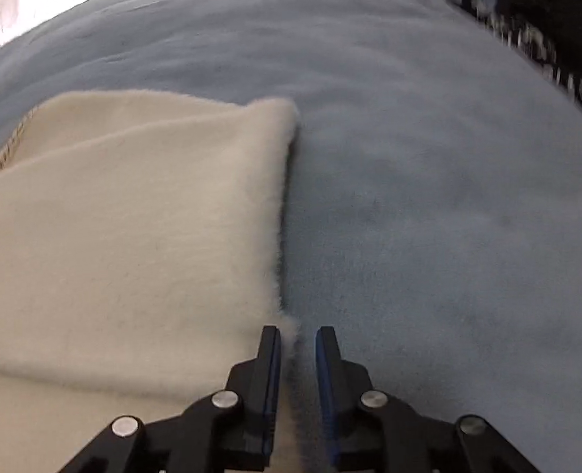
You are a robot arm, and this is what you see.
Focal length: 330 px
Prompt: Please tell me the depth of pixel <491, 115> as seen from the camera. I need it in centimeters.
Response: 22.3

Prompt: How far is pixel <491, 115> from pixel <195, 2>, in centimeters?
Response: 47.6

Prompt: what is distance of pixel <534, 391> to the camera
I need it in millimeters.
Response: 104

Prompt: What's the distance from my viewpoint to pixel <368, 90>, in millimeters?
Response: 241

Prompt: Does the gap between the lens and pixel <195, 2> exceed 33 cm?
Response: yes

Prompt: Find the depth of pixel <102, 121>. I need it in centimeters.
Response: 22.5

